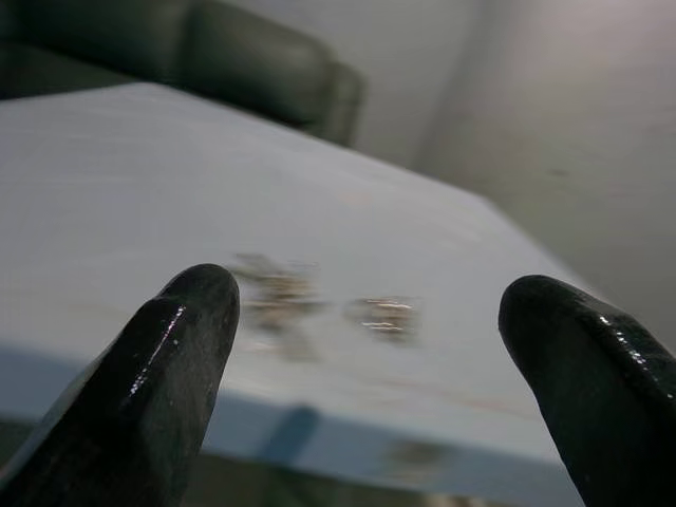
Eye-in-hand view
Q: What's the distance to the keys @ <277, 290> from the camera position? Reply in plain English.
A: The estimated depth of the keys @ <277, 290> from the camera is 30.3cm.
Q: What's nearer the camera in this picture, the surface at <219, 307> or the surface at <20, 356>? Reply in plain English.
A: Between the surface at <219, 307> and the surface at <20, 356>, the one closer to the camera is the surface at <219, 307>.
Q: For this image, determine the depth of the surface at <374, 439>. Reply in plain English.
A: Looking through the camera, the surface at <374, 439> is about 22.1cm away.
